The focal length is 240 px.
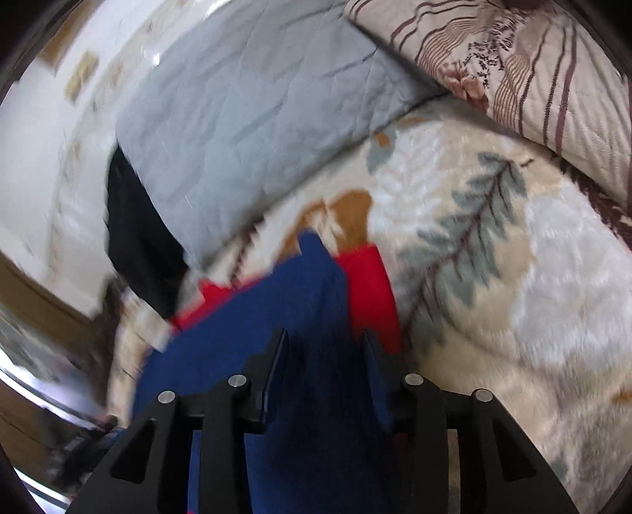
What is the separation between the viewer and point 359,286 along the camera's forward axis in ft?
0.49

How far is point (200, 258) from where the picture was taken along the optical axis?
1.121 feet

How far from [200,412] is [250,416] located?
0.02 m

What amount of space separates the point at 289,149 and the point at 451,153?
0.18 meters

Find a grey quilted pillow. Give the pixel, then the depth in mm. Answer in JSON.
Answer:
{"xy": [253, 130], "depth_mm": 252}

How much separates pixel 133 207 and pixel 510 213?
49.6cm

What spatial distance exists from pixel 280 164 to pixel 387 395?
270mm

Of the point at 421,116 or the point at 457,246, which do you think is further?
the point at 421,116

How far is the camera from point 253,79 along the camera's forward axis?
23.0 centimetres

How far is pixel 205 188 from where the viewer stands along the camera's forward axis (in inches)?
11.11

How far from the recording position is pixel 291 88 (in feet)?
0.75

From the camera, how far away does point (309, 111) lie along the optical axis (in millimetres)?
239

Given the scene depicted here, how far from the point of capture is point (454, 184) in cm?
15.2

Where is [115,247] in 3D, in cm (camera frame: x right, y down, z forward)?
(-42.7, -4.7, 37.0)

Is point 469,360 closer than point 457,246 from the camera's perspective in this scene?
Yes

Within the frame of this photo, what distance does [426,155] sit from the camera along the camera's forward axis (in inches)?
7.34

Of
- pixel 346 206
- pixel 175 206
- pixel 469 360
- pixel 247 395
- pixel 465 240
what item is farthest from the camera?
pixel 175 206

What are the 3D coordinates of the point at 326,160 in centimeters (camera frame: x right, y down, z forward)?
(0.7, -13.4, 27.6)
